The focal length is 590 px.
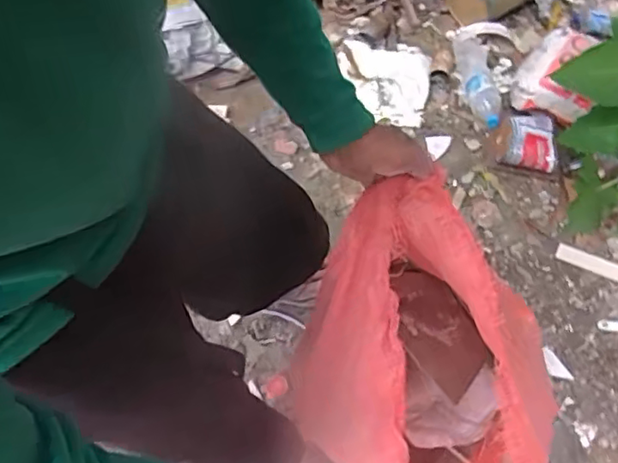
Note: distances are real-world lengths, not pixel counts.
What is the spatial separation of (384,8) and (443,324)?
1.085 metres

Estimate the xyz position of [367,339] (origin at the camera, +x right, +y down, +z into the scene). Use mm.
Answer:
(72, 124, 698)

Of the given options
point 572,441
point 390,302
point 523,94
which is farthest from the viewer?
point 523,94

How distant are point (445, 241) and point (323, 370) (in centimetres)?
26.7

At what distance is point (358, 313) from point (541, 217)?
0.749 m

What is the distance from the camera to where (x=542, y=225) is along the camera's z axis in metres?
1.274

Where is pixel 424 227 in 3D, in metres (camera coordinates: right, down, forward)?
(0.127, -0.004, 0.635)

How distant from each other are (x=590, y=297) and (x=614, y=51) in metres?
0.523

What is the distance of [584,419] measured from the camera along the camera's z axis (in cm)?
111.1

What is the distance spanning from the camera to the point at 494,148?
1.328 m

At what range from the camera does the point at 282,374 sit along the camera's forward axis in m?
1.233

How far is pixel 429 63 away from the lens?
148.0 cm

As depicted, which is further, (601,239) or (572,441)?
(601,239)

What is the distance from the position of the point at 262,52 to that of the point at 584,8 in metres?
1.293

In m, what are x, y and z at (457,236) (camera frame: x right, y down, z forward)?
(0.161, 0.005, 0.621)

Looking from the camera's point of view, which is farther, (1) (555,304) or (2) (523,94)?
(2) (523,94)

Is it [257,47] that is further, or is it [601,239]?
[601,239]

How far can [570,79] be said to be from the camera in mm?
1137

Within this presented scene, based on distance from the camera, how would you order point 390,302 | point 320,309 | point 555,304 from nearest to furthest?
point 390,302 < point 320,309 < point 555,304

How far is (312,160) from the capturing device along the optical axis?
141.7 centimetres

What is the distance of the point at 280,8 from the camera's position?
0.506 m

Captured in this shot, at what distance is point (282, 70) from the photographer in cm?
55.2

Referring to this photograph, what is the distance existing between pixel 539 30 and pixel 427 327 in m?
1.106
